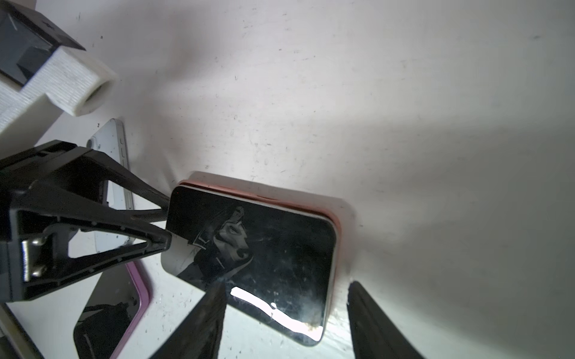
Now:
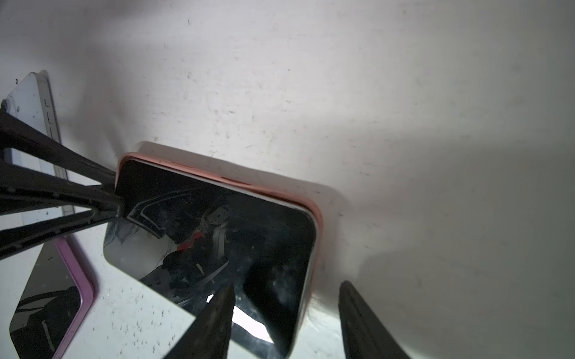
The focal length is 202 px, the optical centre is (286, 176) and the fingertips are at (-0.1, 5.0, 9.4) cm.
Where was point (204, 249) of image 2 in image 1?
[245, 255]
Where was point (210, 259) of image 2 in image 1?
[251, 263]
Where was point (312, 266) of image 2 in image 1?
[335, 263]
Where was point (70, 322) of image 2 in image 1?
[128, 323]
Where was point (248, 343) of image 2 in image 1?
[286, 330]
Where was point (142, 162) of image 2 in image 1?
[189, 187]
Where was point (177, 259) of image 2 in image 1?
[222, 265]
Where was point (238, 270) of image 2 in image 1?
[274, 271]
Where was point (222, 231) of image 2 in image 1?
[259, 240]
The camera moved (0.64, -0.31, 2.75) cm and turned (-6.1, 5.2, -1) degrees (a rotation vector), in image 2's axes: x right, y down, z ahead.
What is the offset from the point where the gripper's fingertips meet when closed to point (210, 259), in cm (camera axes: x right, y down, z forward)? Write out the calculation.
Match in image 1: (251, 263)
Lens distortion: small
Corrected for the turn = (251, 263) rotated by (6.1, -5.2, 1) degrees = (232, 239)
Parallax in x = 232 - 210 = 22 px
Pixels from centre = 232 - 286 = -54 px
Depth = (focal length · move right - pixels from centre · move ahead) / parallax = (202 · 0.64 - (-54) · 2.75) / 22 = (129.28 - (-148.5)) / 22 = 277.78 / 22 = 12.6 cm
Right of the camera ≈ -4.7 cm
Down from the camera ≈ 4.9 cm
From the fingertips = (right, down, depth) - fingertips = (-4.7, 4.9, 12.6) - (-0.1, 5.0, 9.4) = (-4.6, -0.1, 3.2) cm
Between the fingers? no
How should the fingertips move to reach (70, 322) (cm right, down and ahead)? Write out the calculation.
Match in image 1: (128, 323)
Lens distortion: small
Corrected for the turn = (128, 323) rotated by (6.1, -5.2, 1) degrees = (106, 299)
Parallax in x = 106 - 70 = 36 px
Pixels from centre = 106 - 286 = -180 px
Depth = (focal length · move right - pixels from centre · move ahead) / parallax = (202 · 0.64 - (-180) · 2.75) / 36 = (129.28 - (-495)) / 36 = 624.28 / 36 = 17.3 cm
Right of the camera ≈ -18.5 cm
Down from the camera ≈ 11.7 cm
From the fingertips = (right, down, depth) - fingertips = (-18.5, 11.7, 17.3) - (-0.1, 5.0, 9.4) = (-18.4, 6.7, 7.9) cm
Between the fingers? no
